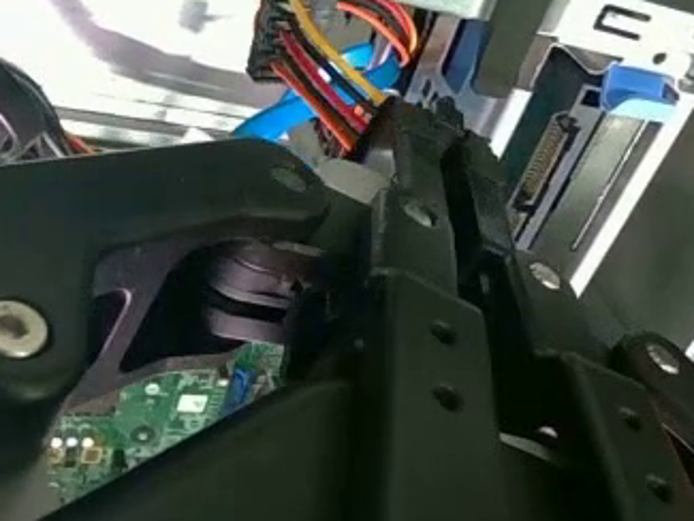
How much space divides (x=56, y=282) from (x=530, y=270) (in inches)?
2.92

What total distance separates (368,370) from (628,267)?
22.4 cm

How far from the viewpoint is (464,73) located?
0.22 m

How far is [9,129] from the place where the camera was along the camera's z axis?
0.627ft

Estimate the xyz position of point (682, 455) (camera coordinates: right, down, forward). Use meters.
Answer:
(0.042, 0.025, 0.107)

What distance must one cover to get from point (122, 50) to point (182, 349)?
9.33 inches

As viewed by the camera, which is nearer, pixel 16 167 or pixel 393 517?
pixel 393 517

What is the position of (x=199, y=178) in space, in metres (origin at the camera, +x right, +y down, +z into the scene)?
(-0.018, -0.010, 0.103)

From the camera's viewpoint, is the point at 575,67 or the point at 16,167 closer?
the point at 16,167

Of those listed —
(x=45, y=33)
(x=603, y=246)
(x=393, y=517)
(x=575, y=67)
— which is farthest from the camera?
(x=45, y=33)

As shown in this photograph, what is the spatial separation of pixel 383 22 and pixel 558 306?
4.96 inches

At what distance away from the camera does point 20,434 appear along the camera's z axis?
0.229 ft

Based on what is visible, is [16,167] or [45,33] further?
[45,33]

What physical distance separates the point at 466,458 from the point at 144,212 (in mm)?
43

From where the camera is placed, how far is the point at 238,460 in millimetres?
74

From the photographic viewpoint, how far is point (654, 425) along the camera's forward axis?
94 mm

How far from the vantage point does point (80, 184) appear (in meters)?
0.09

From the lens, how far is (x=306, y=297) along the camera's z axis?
0.12 m

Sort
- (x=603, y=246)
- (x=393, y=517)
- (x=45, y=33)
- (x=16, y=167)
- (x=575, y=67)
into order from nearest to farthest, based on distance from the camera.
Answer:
(x=393, y=517)
(x=16, y=167)
(x=575, y=67)
(x=603, y=246)
(x=45, y=33)

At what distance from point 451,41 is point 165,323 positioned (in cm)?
14.4

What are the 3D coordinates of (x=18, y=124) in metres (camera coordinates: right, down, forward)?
(-0.074, -0.031, 0.192)

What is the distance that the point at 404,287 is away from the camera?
96 mm

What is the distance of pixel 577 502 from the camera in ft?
0.28
